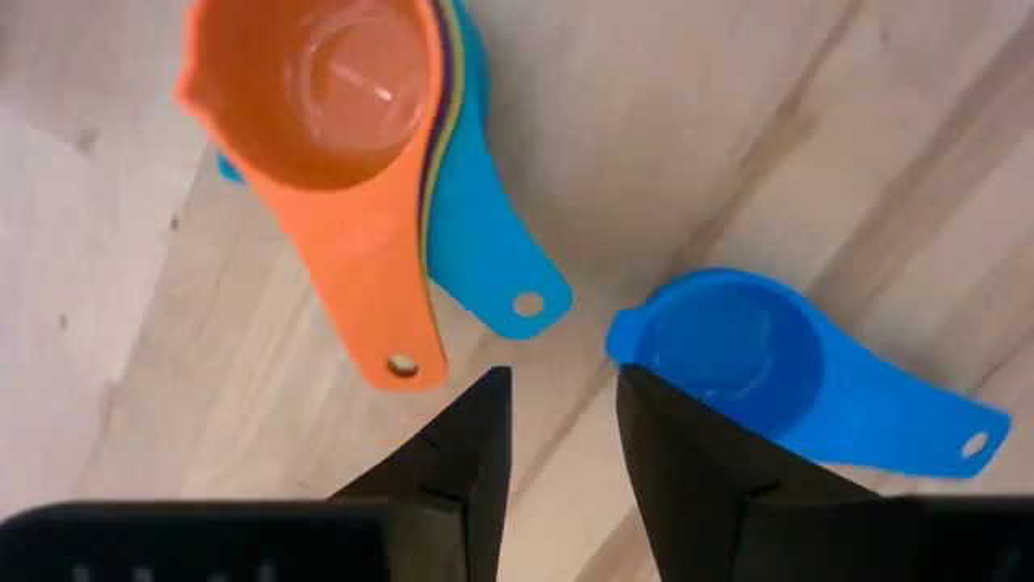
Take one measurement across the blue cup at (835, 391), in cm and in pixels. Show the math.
Real size: about 13.2 cm
Endpoints: (650, 297), (984, 467)
Size in pixels = sqrt((984 - 650)^2 + (467 - 297)^2) = 375 px
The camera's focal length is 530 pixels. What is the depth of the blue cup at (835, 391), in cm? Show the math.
Depth = focal length * real size / size in pixels = 530 * 13.2 / 375 = 18.7 cm
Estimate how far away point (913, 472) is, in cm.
18.0
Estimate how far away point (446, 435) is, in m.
0.072
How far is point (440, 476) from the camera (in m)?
0.062
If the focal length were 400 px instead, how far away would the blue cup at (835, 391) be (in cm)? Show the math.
Depth = focal length * real size / size in pixels = 400 * 13.2 / 375 = 14.1 cm
